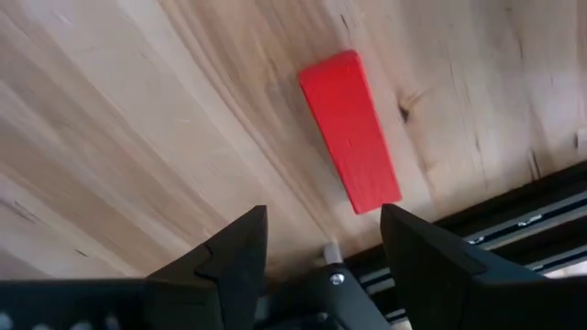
does the red block @ (349, 130) fall within 30 millimetres of gripper tips
Yes or no?
Answer: No.
